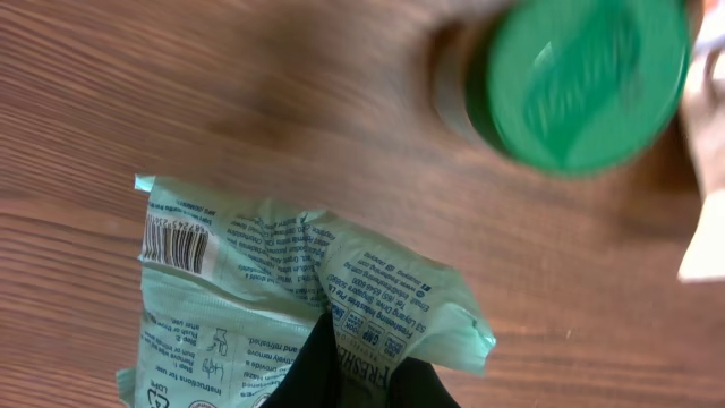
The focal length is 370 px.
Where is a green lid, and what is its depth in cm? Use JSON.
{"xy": [587, 58], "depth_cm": 11.4}
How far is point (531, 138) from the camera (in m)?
0.121
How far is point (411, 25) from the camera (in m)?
0.185
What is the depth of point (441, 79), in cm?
18.4
